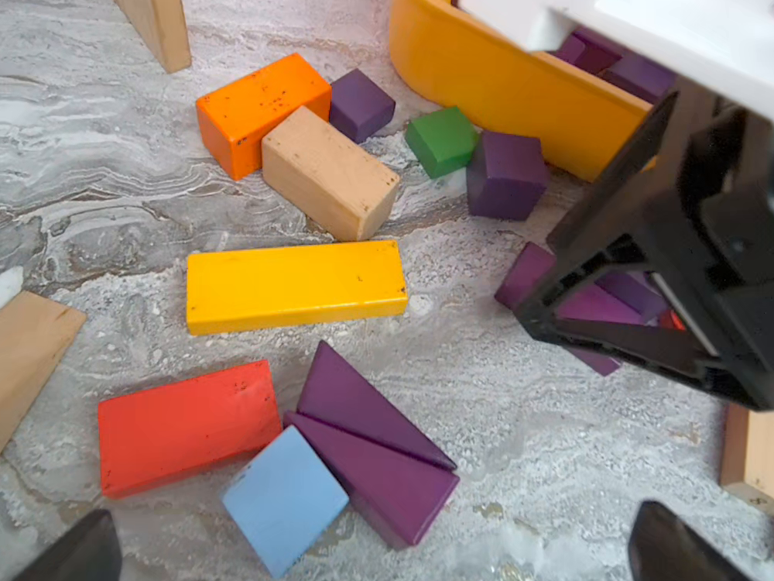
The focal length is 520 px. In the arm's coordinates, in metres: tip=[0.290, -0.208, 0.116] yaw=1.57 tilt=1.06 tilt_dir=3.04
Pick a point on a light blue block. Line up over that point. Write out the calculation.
Light blue block: at (287, 498)
Going straight down, the gripper lands at: (325, 563)
Error right in the picture ≈ -0.016 m
Error up in the picture ≈ 0.015 m
Picture right, in the arm's axes = (cos(yaw), sin(yaw)) = (cos(1.57), sin(1.57)) = (0.001, 1.000)
Picture up, in the arm's axes = (-sin(yaw), cos(yaw)) = (-1.000, 0.001)
Move = error right × picture right + error up × picture up = -0.016 × (0.001, 1.000) + 0.015 × (-1.000, 0.001) = (-0.015, -0.016) m
Target = tip + move = (0.290, -0.208) + (-0.015, -0.016) = (0.275, -0.224) m
Length of the move = √((-0.015)² + (-0.016)²) = 0.022 m
Lined up to begin with (within 0.02 m)? 0.022 ≥ 0.02, so no
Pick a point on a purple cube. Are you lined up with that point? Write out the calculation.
Purple cube: at (509, 172)
Going straight down, the gripper lands at: (325, 563)
Error right in the picture ≈ 0.076 m
Error up in the picture ≈ 0.148 m
Picture right, in the arm's axes = (cos(yaw), sin(yaw)) = (cos(1.57), sin(1.57)) = (0.001, 1.000)
Picture up, in the arm's axes = (-sin(yaw), cos(yaw)) = (-1.000, 0.001)
Move = error right × picture right + error up × picture up = 0.076 × (0.001, 1.000) + 0.148 × (-1.000, 0.001) = (-0.148, 0.076) m
Target = tip + move = (0.290, -0.208) + (-0.148, 0.076) = (0.142, -0.132) m
Length of the move = √((-0.148)² + 0.076²) = 0.166 m
Lined up (within 0.02 m)? 0.166 ≥ 0.02, so no
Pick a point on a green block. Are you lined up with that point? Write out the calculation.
Green block: at (442, 133)
Going straight down, the gripper lands at: (325, 563)
Error right in the picture ≈ 0.050 m
Error up in the picture ≈ 0.181 m
Picture right, in the arm's axes = (cos(yaw), sin(yaw)) = (cos(1.57), sin(1.57)) = (0.001, 1.000)
Picture up, in the arm's axes = (-sin(yaw), cos(yaw)) = (-1.000, 0.001)
Move = error right × picture right + error up × picture up = 0.050 × (0.001, 1.000) + 0.181 × (-1.000, 0.001) = (-0.181, 0.050) m
Target = tip + move = (0.290, -0.208) + (-0.181, 0.050) = (0.109, -0.158) m
Length of the move = √((-0.181)² + 0.050²) = 0.188 m
Lined up (within 0.02 m)? 0.188 ≥ 0.02, so no
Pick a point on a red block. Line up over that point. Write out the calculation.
Red block: at (174, 430)
Going straight down, the gripper lands at: (325, 563)
Error right in the picture ≈ -0.056 m
Error up in the picture ≈ 0.036 m
Picture right, in the arm's axes = (cos(yaw), sin(yaw)) = (cos(1.57), sin(1.57)) = (0.001, 1.000)
Picture up, in the arm's axes = (-sin(yaw), cos(yaw)) = (-1.000, 0.001)
Move = error right × picture right + error up × picture up = -0.056 × (0.001, 1.000) + 0.036 × (-1.000, 0.001) = (-0.036, -0.056) m
Target = tip + move = (0.290, -0.208) + (-0.036, -0.056) = (0.254, -0.264) m
Length of the move = √((-0.036)² + (-0.056)²) = 0.067 m
Lined up to begin with (within 0.02 m)? 0.067 ≥ 0.02, so no
